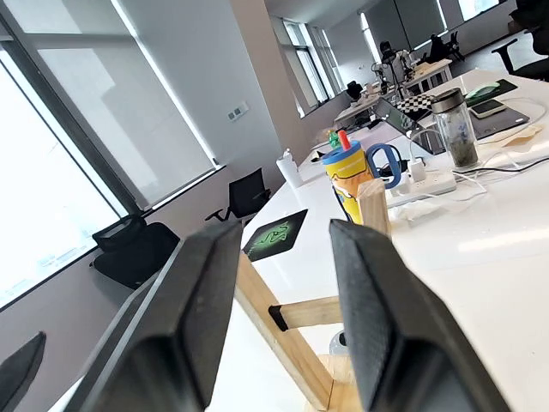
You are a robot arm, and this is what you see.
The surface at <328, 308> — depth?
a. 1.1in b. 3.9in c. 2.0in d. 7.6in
d
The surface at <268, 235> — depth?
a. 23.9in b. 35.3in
b
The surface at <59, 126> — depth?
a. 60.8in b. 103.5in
a
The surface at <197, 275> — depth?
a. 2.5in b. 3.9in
a
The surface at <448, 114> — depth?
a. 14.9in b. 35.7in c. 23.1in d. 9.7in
c
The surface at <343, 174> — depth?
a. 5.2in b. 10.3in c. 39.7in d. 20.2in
d
